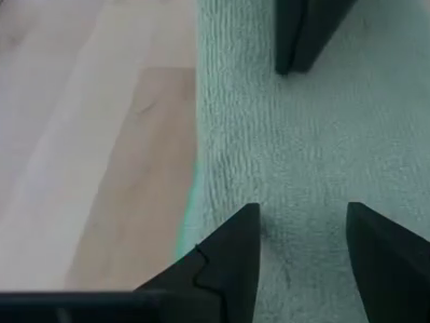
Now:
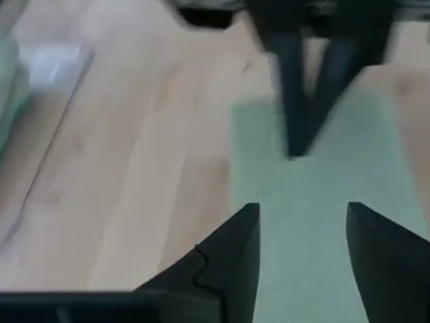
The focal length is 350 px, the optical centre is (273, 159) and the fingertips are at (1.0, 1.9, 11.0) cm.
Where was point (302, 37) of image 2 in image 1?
out of view
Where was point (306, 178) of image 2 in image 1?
[307, 105]
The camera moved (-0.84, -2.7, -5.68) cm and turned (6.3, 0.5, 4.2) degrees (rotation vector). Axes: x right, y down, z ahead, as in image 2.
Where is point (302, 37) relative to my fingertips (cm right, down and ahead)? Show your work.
Match in image 1: out of view, so can't triangulate
Estimated depth ≈ 16.9 cm
Right of the camera = (x - centre x) × depth / focal length = (302 - 273) × 16.9 / 350 = 1.4 cm
Down from the camera = (y - centre y) × depth / focal length = (37 - 159) × 16.9 / 350 = -5.9 cm
Offset = (right, down, depth) - fingertips = (1.4, -5.9, 16.9) - (1.0, 1.9, 11.0) = (0.4, -7.8, 5.9) cm
Is that point where the fingertips would close? no
